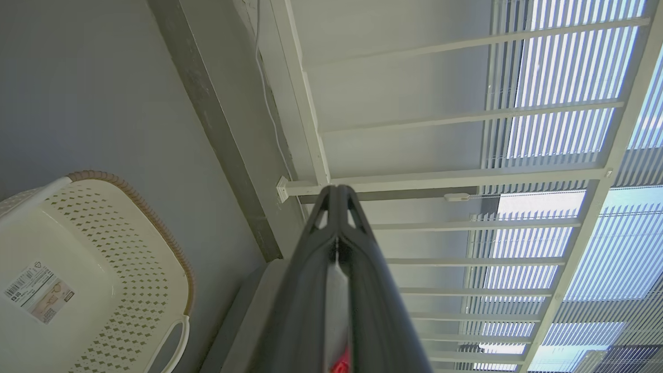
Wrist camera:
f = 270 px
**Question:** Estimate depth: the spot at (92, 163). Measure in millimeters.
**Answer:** 434

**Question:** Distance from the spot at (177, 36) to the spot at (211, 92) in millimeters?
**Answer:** 138

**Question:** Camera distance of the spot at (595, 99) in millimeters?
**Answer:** 737

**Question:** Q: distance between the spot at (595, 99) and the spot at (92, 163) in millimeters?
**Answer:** 1211

